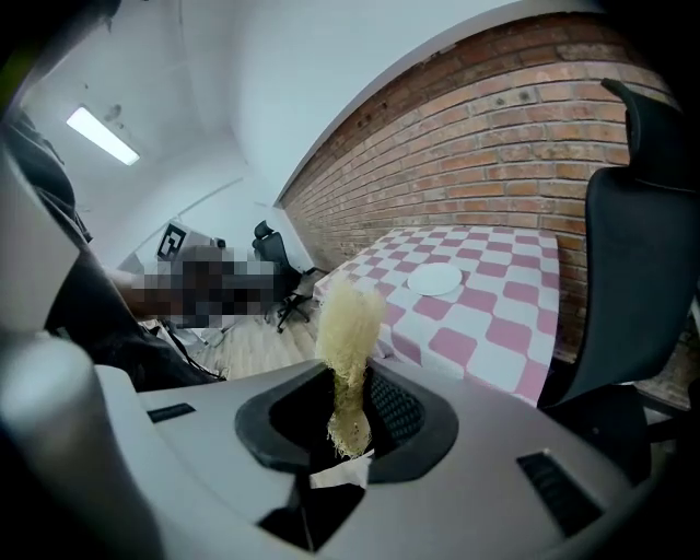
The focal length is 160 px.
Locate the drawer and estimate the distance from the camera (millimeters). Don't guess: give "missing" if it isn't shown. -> missing
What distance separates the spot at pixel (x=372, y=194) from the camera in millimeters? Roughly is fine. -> Its depth is about 965 mm.
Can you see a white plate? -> Yes.
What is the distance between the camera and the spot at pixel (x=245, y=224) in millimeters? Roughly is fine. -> Maybe 2508 mm.
